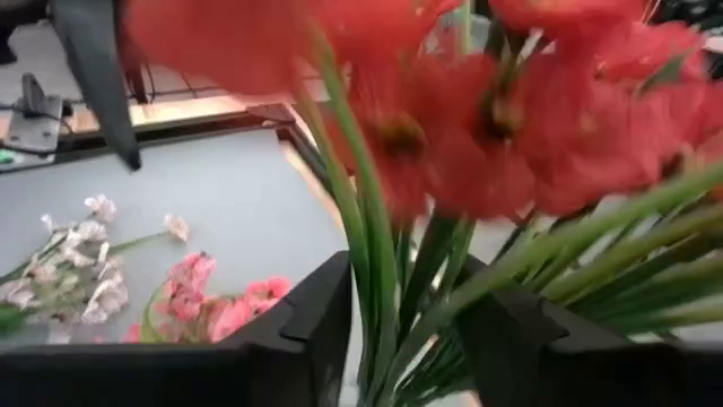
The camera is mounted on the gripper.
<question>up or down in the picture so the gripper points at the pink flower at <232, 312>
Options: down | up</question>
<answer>down</answer>
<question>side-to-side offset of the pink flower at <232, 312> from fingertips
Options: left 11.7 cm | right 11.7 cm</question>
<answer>left 11.7 cm</answer>
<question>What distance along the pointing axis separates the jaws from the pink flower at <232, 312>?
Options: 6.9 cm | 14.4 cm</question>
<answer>14.4 cm</answer>
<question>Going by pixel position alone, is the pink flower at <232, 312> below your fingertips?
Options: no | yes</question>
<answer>yes</answer>
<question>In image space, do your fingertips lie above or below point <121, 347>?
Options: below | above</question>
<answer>above</answer>
